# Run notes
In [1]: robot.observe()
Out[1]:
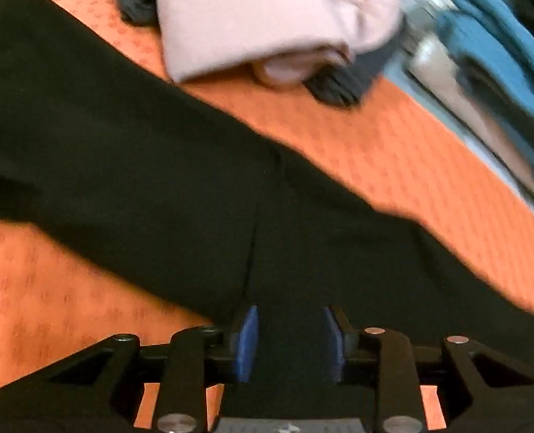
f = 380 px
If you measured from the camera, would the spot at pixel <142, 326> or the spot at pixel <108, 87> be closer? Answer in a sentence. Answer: Comparing the spot at pixel <142, 326> and the spot at pixel <108, 87>, the smaller distance from the camera belongs to the spot at pixel <142, 326>.
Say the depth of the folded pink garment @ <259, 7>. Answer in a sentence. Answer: The z-distance from the camera to the folded pink garment @ <259, 7> is 12.1 in.
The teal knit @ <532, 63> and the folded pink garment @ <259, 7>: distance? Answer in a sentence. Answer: Going straight from the teal knit @ <532, 63> to the folded pink garment @ <259, 7> covers 12.2 in.
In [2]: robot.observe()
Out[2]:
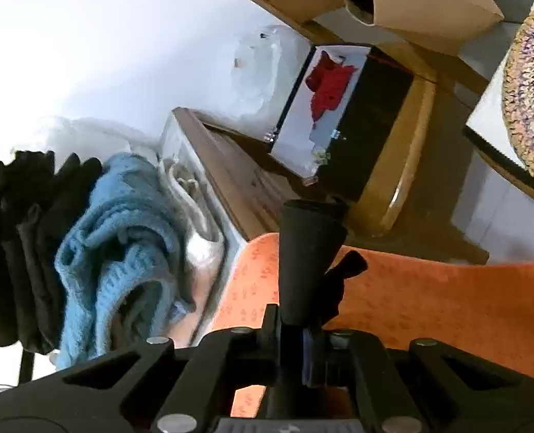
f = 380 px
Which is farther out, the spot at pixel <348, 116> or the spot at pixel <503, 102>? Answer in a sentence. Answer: Of the spot at pixel <348, 116> and the spot at pixel <503, 102>, the one sitting further away is the spot at pixel <348, 116>.
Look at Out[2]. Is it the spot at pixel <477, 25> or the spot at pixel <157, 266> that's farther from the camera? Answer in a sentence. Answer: From the camera's viewpoint, the farther of the spot at pixel <477, 25> and the spot at pixel <157, 266> is the spot at pixel <477, 25>.
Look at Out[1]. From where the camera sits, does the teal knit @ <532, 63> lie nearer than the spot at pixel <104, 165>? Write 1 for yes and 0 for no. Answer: 0
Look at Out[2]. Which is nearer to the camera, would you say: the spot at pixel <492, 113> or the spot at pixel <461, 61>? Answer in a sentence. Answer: Of the spot at pixel <492, 113> and the spot at pixel <461, 61>, the shallower in depth is the spot at pixel <492, 113>.
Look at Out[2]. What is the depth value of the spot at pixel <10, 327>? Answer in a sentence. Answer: The image puts the spot at pixel <10, 327> at a depth of 15.4 in.
